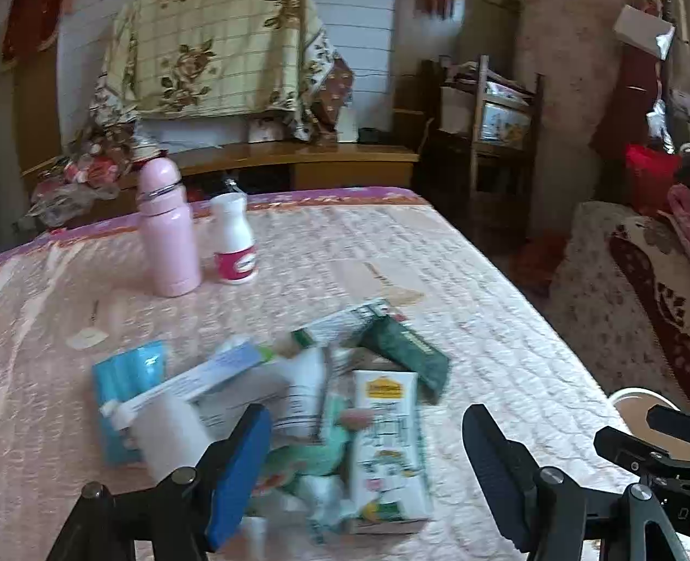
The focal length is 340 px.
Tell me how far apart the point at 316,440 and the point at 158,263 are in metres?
0.314

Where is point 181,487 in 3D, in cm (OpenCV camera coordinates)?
(-4.1, 4.9, 6.3)

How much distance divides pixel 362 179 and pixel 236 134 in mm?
688

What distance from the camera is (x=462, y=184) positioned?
137.4 cm

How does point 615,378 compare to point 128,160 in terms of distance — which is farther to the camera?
point 128,160

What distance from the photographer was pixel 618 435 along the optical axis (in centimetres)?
12.5

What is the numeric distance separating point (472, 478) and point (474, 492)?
0.039 feet

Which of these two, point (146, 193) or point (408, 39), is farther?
point (408, 39)

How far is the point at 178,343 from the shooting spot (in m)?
0.320

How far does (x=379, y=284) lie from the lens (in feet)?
1.386

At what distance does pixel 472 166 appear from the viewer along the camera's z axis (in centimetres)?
129.5

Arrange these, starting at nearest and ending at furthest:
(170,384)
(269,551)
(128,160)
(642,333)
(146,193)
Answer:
1. (269,551)
2. (170,384)
3. (146,193)
4. (642,333)
5. (128,160)

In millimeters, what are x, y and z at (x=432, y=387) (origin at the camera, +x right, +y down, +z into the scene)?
(73, 89, 263)

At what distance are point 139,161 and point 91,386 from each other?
1320 millimetres

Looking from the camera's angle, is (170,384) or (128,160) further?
(128,160)

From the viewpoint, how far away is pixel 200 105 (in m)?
1.279

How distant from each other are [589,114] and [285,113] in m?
1.470

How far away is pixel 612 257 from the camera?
2.150 ft

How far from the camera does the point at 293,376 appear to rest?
18.5 centimetres

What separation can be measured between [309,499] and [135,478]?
152 millimetres

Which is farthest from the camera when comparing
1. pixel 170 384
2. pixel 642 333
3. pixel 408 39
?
pixel 408 39

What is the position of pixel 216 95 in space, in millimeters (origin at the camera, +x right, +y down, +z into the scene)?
(-584, -854, 1271)

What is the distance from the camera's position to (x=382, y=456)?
18.5 cm
